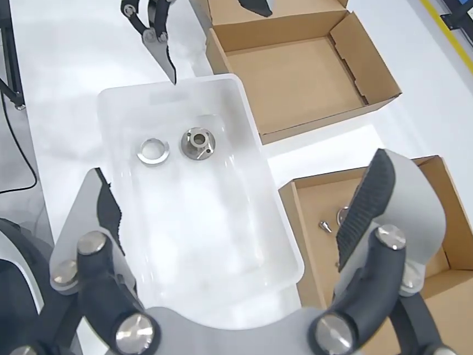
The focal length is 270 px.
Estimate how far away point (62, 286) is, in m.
0.07
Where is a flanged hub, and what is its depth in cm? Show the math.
Position in the image: (198, 142)
Edges: (180, 144), (214, 144)
Size in the image = 214 - 180 = 34 px
True size ≈ 5.4 cm
Distance from the camera = focal length · true size / size in the image = 270 · 5.4 / 34 = 42.9 cm
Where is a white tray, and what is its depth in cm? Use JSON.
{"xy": [200, 215], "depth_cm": 40.0}
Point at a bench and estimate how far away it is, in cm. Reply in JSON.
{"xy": [62, 32], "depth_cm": 44.3}
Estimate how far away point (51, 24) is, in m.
0.44
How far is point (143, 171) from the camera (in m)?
0.40
